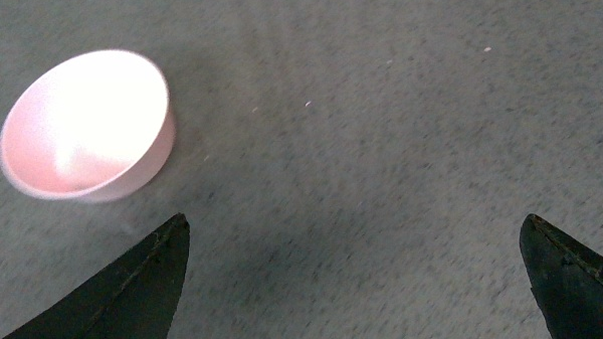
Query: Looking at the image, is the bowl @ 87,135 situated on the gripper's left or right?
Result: left
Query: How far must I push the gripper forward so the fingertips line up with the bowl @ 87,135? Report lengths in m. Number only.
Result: 0.190
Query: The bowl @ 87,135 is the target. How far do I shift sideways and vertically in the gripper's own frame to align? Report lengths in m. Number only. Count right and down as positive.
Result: (-0.190, 0.084)
